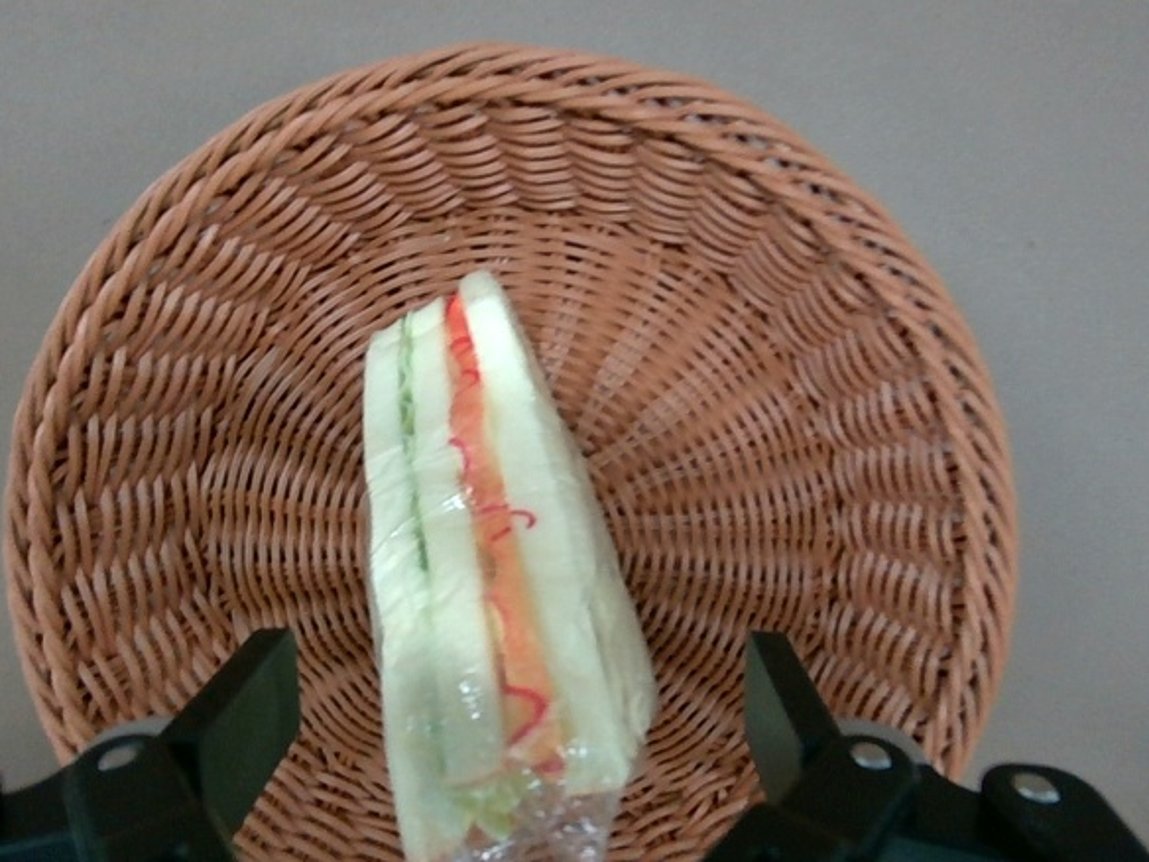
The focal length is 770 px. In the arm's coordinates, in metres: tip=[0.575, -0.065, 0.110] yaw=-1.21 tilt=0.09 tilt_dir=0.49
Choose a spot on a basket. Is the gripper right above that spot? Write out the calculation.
Basket: at (772, 388)
Spot straight below the gripper: (527, 644)
Gap right in the picture: about 0.075 m
Gap up in the picture: about 0.048 m
Picture right, in the arm's axes = (cos(yaw), sin(yaw)) = (cos(-1.21), sin(-1.21)) = (0.353, -0.936)
Picture up, in the arm's axes = (-sin(yaw), cos(yaw)) = (0.936, 0.353)
Move = gap right * picture right + gap up * picture up = 0.075 * (0.353, -0.936) + 0.048 * (0.936, 0.353) = (0.071, -0.053) m
New position = tip + move = (0.575, -0.065) + (0.071, -0.053) = (0.646, -0.118) m
Distance to move = sqrt(0.071^2 + (-0.053)^2) = 0.089 m
Lined up (within 0.02 m)? 0.089 >= 0.02, so no
